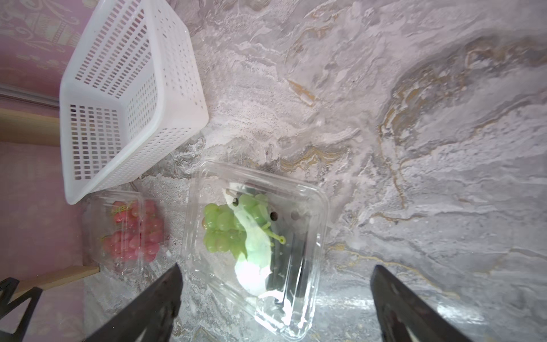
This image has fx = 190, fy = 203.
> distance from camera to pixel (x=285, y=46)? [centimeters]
25.8 centimeters.
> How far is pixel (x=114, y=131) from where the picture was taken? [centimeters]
45.0 centimeters.
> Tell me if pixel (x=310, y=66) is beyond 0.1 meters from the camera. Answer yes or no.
Yes.
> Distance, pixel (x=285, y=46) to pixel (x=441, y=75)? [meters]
0.178 meters.
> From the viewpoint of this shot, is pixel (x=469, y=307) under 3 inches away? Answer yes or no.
No.
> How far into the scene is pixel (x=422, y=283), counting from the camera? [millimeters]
176 millimeters.
